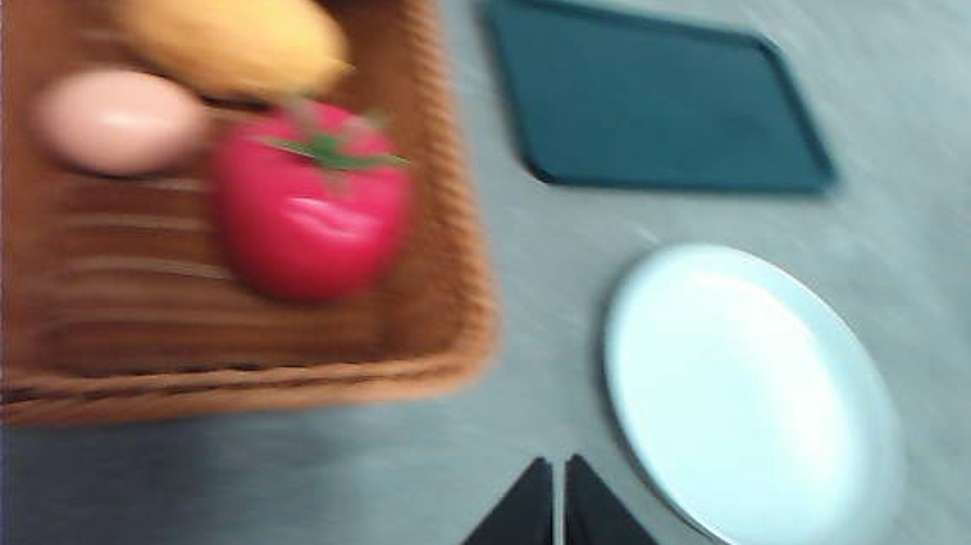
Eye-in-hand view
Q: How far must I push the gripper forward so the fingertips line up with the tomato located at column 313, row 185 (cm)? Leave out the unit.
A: 18.8
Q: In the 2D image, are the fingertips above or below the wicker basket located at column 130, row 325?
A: below
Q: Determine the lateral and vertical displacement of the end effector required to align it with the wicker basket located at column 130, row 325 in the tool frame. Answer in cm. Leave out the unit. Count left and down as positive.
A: +17.4, +5.1
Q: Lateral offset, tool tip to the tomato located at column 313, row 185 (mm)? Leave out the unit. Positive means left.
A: +95
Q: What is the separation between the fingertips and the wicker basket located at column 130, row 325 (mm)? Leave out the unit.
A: 258
